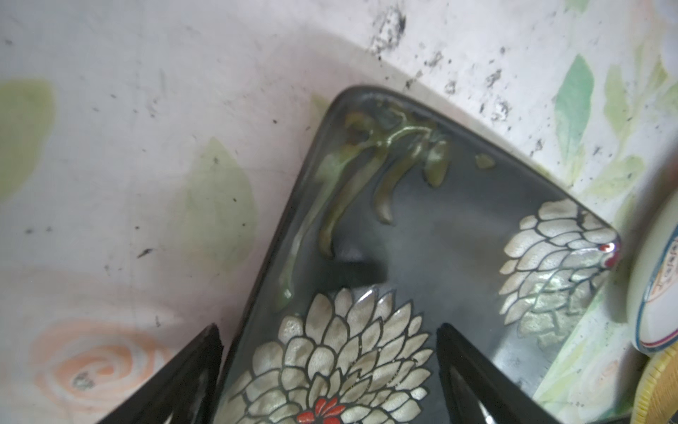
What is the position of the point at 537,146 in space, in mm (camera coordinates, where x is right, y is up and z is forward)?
(114, 31, 131)

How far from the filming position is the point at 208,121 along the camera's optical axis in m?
0.08

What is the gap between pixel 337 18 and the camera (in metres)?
0.08

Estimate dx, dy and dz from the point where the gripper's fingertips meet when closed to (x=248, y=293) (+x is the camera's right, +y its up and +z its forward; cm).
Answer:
(-3.5, 1.6, 0.3)

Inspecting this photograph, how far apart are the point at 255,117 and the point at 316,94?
2.3cm

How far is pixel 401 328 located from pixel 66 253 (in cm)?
13.2

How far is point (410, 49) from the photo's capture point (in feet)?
0.30

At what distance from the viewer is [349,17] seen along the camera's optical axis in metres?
0.08

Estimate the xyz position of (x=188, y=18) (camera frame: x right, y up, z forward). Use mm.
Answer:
(-42, 51, 69)

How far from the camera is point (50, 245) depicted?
0.239 feet

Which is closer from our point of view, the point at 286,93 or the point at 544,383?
the point at 286,93

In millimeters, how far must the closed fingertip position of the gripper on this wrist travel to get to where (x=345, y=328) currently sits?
12

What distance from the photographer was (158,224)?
3.18 inches

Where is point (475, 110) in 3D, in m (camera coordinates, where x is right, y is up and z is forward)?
(0.067, 0.041, 0.111)

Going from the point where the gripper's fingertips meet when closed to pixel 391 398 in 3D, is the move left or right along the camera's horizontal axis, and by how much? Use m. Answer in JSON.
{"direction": "right", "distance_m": 0.032}

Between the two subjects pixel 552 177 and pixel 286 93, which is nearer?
pixel 286 93

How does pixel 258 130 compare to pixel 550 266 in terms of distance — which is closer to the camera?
pixel 258 130

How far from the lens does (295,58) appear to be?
0.08m

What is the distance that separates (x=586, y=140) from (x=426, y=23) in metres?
0.13

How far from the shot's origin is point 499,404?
2.58 inches

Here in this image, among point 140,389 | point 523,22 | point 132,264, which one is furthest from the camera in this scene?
point 523,22

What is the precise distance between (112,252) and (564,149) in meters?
0.22

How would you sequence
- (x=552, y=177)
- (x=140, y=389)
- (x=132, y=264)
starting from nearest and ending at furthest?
(x=140, y=389)
(x=132, y=264)
(x=552, y=177)

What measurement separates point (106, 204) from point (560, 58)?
8.02 inches

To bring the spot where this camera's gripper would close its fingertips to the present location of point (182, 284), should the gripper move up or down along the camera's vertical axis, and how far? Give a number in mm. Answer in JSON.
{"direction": "up", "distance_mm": 23}

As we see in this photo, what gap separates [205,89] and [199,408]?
0.10m

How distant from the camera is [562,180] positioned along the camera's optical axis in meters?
0.15
